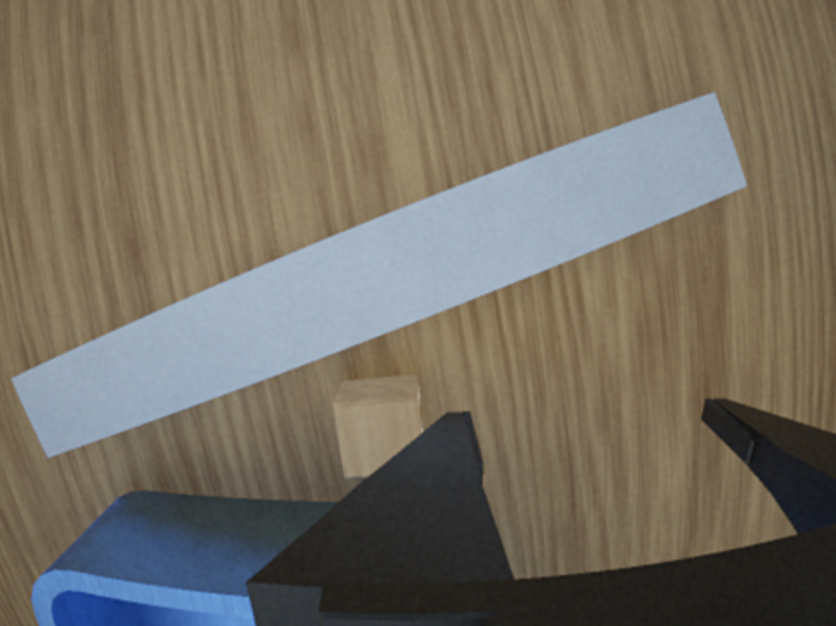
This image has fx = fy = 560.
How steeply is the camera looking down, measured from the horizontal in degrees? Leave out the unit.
80
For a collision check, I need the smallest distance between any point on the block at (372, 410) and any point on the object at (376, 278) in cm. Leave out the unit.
1.0
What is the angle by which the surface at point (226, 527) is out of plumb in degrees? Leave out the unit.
0
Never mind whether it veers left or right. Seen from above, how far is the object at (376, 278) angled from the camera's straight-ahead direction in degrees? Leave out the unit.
73
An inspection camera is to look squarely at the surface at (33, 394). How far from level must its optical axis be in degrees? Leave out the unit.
90
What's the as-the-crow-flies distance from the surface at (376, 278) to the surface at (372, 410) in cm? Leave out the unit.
4.1
